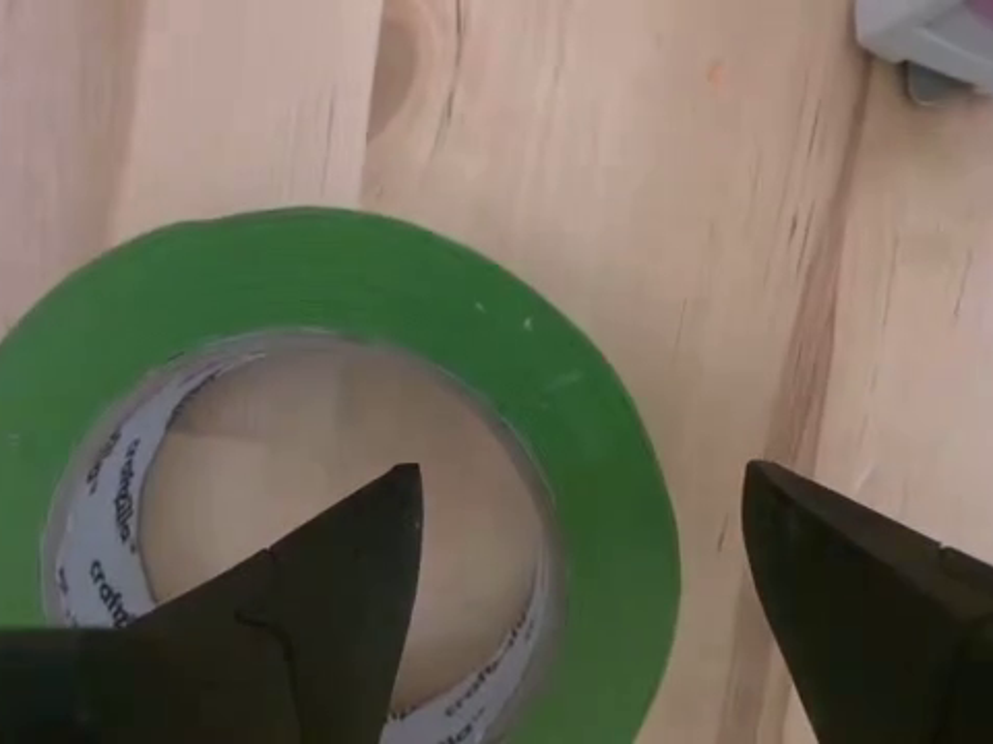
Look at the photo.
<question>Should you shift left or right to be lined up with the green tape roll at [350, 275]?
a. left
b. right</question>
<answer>a. left</answer>
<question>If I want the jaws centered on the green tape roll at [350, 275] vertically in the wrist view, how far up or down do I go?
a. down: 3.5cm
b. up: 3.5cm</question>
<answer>b. up: 3.5cm</answer>
